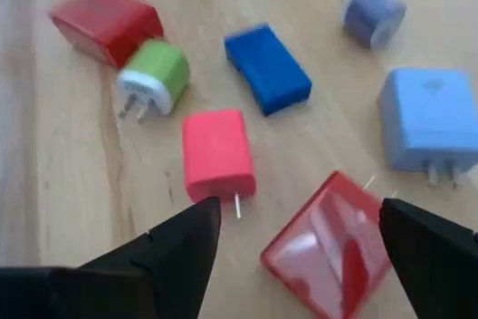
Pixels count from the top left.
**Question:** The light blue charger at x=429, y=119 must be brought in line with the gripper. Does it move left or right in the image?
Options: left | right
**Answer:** left

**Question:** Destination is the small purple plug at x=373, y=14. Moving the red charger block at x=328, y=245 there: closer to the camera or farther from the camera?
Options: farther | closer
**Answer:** farther

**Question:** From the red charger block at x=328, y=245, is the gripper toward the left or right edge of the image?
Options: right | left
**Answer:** left

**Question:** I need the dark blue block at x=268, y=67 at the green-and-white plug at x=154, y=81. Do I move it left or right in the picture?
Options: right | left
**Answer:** left

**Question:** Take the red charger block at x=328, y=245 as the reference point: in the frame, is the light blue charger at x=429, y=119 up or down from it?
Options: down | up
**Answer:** up

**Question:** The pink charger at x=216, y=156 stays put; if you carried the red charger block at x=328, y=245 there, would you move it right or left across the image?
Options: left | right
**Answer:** left

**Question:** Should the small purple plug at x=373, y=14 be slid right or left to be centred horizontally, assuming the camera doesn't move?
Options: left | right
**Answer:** left

